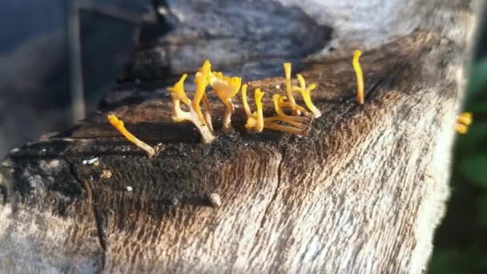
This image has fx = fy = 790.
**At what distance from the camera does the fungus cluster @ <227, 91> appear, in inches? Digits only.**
4.9

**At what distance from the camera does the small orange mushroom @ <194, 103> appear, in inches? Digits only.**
4.9

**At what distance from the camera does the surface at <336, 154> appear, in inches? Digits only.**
5.0

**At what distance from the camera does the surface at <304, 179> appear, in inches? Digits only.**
4.9

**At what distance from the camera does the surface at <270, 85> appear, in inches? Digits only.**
5.7

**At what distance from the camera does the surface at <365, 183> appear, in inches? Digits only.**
4.9

